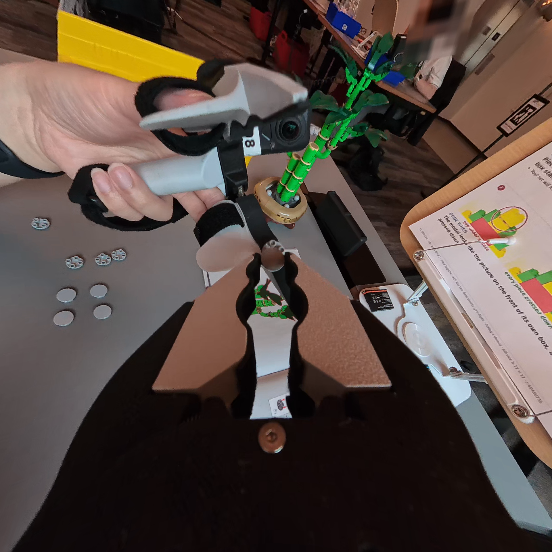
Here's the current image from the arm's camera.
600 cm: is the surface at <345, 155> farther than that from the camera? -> no
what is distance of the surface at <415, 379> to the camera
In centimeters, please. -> approximately 6.6 cm
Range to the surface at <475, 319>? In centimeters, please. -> approximately 27.4 cm
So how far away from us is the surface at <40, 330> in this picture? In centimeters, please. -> approximately 22.9 cm
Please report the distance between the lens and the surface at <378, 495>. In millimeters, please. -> approximately 42 mm
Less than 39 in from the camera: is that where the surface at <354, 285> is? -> yes
